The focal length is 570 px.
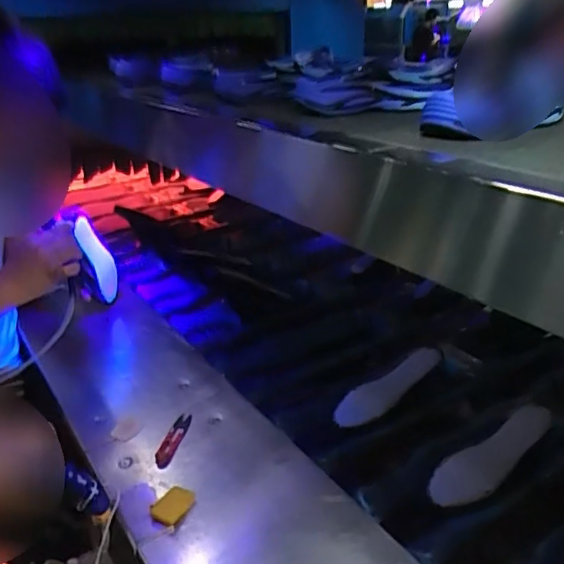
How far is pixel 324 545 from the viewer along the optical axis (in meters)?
0.631

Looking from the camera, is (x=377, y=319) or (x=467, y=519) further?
(x=377, y=319)

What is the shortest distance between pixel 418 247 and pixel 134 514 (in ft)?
1.557

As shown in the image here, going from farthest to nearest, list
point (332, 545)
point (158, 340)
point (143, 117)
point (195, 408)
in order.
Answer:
point (158, 340)
point (143, 117)
point (195, 408)
point (332, 545)

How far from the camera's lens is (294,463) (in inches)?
29.47

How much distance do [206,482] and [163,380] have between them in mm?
256

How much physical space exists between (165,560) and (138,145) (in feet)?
2.282

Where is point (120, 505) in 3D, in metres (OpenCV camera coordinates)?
(-0.195, 0.271, 0.686)

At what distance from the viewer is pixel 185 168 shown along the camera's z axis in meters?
0.941

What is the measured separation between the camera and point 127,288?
1301 millimetres

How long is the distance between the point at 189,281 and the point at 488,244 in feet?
3.129

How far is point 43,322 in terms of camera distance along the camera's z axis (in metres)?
1.110

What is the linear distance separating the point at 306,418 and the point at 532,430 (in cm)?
32.3

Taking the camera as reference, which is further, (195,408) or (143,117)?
(143,117)

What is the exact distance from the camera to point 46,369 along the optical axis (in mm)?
979

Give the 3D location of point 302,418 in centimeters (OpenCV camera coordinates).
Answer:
(3.2, 21.3, 88.1)

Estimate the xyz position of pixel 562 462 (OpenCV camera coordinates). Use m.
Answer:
(0.387, 0.249, 0.782)

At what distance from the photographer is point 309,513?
67.0cm

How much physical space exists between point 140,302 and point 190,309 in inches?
4.42

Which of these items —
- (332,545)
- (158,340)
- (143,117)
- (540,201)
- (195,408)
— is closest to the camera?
(540,201)

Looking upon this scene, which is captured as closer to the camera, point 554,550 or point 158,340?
point 554,550

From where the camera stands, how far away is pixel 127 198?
2064 mm

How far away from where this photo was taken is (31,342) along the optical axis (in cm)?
111.3
